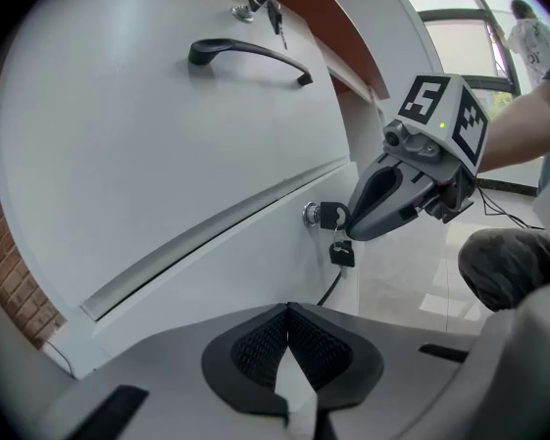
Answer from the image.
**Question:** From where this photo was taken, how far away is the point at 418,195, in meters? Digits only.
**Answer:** 0.103

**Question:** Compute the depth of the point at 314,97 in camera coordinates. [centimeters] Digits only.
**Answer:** 14.5

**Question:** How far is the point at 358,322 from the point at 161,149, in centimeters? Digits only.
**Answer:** 14.4

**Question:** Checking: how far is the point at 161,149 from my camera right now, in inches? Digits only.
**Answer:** 2.7

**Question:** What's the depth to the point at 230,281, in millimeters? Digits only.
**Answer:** 97

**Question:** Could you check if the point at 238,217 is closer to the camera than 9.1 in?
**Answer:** yes

